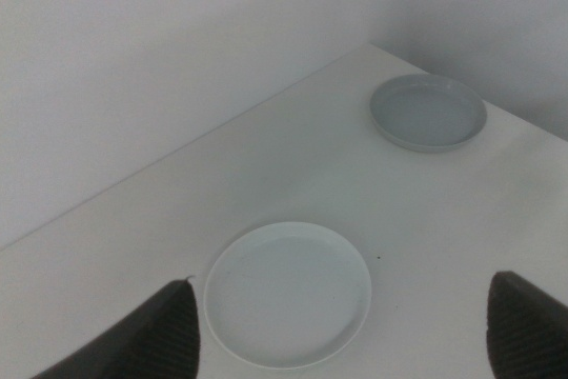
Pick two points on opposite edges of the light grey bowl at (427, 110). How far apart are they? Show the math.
Physical size ≈ 17.9 cm
Edge pixels: (371, 113), (486, 113)
Size in pixels = 486 − 371 = 115 px
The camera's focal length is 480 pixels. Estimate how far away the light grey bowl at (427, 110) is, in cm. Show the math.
Depth = focal length × physical size ÷ size in pixels = 480 × 17.9 ÷ 115 = 74.7 cm
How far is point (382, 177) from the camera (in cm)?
68.6
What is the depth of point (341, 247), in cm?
60.7
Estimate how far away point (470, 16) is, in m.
0.871
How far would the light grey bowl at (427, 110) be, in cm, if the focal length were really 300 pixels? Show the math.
Depth = focal length × physical size ÷ size in pixels = 300 × 17.9 ÷ 115 = 46.7 cm
